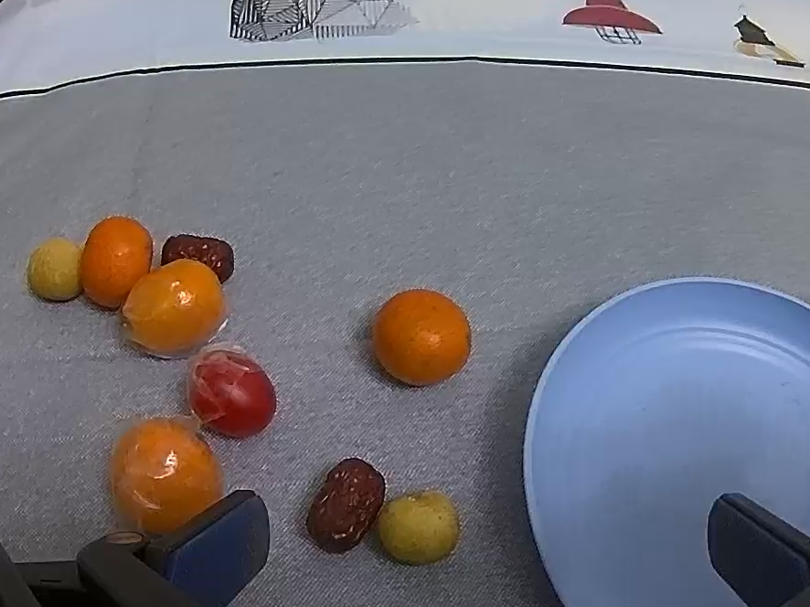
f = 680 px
Prompt: Drag the empty blue plate at (742, 383) horizontally toward the nearest side edge of the frame. Which of its sides is at the back, right or left?
Response: Left.

Prompt: Suppose two copies of the empty blue plate at (742, 383) slid sideways at the same speed in opposite directions. Which way, right or left, is the one that exits the photo first going?
Response: Right.

